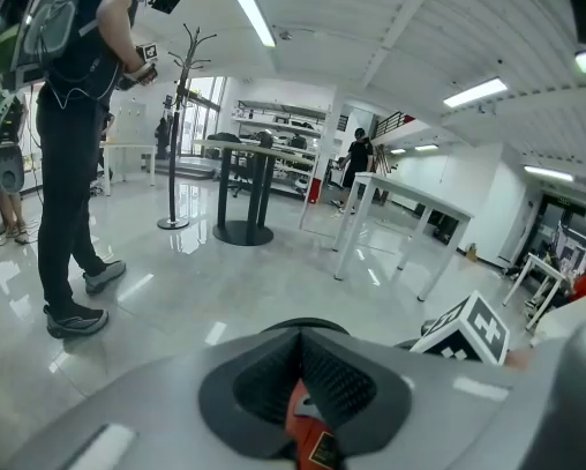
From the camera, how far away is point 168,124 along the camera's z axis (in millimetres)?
4053

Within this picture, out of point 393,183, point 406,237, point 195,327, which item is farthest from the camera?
point 406,237

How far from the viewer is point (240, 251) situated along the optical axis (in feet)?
4.197

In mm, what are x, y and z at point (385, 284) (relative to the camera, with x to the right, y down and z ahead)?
(738, 390, 1244)

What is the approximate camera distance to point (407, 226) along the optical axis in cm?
374.4

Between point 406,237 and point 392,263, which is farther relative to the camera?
point 406,237

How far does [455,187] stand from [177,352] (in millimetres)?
5807

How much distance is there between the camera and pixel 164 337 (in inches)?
21.55

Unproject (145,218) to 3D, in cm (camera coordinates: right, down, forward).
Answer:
(-143.8, -17.6, 143.1)

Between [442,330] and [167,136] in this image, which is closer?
[442,330]

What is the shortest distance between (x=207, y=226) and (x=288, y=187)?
8.115 feet

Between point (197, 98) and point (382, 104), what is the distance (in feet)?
19.555

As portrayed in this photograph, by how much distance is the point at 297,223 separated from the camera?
2142 millimetres

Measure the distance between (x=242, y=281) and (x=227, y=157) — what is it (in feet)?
3.310

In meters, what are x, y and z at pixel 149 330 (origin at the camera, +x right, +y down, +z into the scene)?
(-0.604, 0.388, 0.549)

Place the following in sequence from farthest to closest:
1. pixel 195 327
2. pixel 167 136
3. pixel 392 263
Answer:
pixel 167 136
pixel 392 263
pixel 195 327

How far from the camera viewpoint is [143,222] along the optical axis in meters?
1.366

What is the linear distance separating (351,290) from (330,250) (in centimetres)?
58.1

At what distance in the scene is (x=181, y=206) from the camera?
1.924 m

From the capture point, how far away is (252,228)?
1349 mm

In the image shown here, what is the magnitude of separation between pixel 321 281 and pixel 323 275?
0.078m

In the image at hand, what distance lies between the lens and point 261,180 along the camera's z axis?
1.213 m

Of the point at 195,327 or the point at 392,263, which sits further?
the point at 392,263
